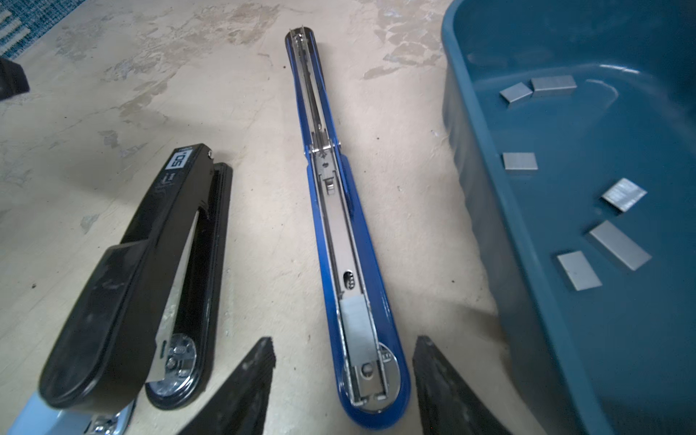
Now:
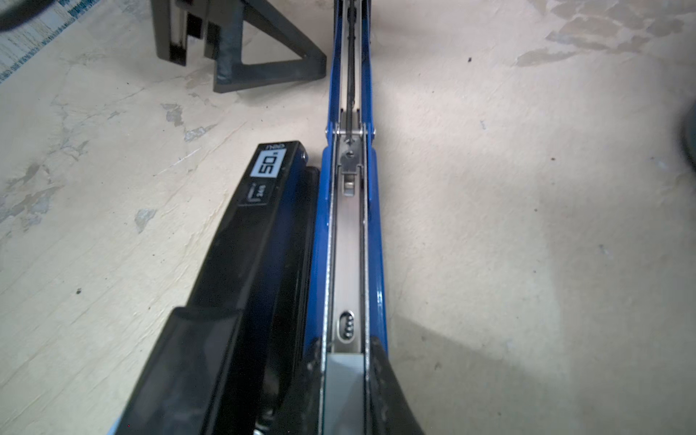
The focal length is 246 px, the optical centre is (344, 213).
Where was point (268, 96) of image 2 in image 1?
[189, 116]
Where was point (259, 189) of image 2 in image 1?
[170, 175]
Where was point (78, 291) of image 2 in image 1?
[34, 286]
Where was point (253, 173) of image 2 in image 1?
[167, 167]
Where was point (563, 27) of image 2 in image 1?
[394, 50]
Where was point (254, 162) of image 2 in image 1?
[169, 160]
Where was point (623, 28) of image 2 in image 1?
[427, 50]
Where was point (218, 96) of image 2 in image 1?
[148, 120]
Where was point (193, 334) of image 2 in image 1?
[118, 254]
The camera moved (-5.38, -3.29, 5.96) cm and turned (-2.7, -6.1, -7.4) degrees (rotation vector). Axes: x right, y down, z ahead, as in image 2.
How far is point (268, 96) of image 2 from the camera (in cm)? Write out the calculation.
Same point in image 1: (189, 116)
Lens distortion: small
Corrected for the turn = (189, 116) rotated by (2.7, 6.1, 7.4) degrees = (234, 91)
Shift in x = 234 - 268 = -34 px
Pixels from centre = 234 - 344 = -110 px
Depth = (focal length * move right - pixels from centre * move ahead) / shift = (246 * (-5.38) - (-110) * 5.96) / (-34) = (-1323.48 - (-655.6)) / (-34) = -667.88 / (-34) = 19.6 cm
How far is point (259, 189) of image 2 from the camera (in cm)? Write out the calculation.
Same point in image 1: (170, 175)
Lens distortion: small
Corrected for the turn = (170, 175) rotated by (2.7, 6.1, 7.4) degrees = (212, 147)
Shift in x = 212 - 259 = -47 px
Pixels from centre = 212 - 344 = -132 px
Depth = (focal length * move right - pixels from centre * move ahead) / shift = (246 * (-5.38) - (-132) * 5.96) / (-47) = (-1323.48 - (-786.72)) / (-47) = -536.76 / (-47) = 11.4 cm
